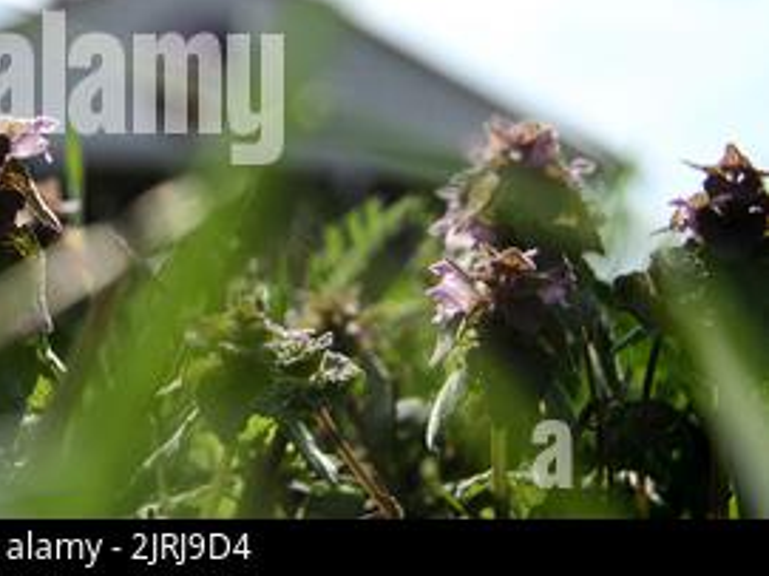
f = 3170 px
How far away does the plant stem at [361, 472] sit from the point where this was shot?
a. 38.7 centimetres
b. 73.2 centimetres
b
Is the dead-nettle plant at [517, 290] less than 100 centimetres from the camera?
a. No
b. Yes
b
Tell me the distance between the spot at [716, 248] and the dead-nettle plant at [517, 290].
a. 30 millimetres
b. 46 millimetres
b
